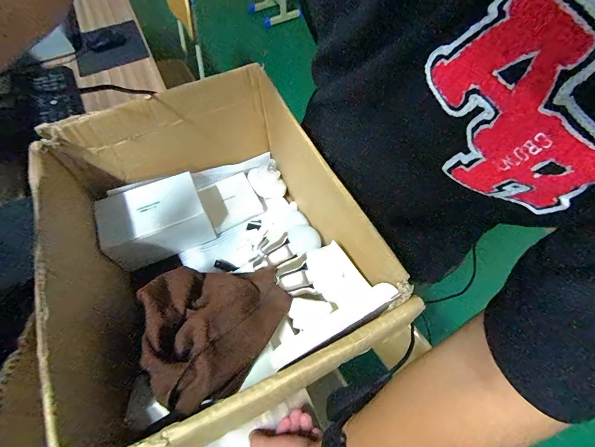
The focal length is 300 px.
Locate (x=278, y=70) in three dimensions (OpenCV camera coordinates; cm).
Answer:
(-2.7, -22.4, 44.6)

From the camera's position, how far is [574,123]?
0.386ft

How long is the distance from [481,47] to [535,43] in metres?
0.021

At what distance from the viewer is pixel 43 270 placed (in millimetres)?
290

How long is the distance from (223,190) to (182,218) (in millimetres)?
129

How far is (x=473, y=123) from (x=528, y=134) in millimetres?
27

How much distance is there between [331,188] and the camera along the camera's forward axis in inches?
16.61

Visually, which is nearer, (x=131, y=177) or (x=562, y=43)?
(x=562, y=43)

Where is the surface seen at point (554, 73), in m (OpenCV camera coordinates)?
(0.099, -0.058, 0.118)

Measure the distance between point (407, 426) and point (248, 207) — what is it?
0.413 m

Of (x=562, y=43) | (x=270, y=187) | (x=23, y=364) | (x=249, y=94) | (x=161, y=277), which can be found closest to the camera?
(x=562, y=43)

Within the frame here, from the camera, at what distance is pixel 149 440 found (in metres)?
0.226

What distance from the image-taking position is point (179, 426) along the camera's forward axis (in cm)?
23.1

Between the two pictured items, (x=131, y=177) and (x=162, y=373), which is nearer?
(x=162, y=373)

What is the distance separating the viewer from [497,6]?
0.123 meters

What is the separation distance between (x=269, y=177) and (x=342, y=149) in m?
0.263

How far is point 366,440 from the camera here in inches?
10.20

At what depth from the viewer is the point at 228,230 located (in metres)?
0.539

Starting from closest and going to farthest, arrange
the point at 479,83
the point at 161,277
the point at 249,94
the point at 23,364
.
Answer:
the point at 479,83
the point at 23,364
the point at 161,277
the point at 249,94

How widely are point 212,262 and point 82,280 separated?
0.587ft

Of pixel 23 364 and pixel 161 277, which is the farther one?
pixel 161 277

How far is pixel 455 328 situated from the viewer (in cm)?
25.0

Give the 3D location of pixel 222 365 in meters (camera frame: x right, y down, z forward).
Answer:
(-0.081, 0.153, 0.329)
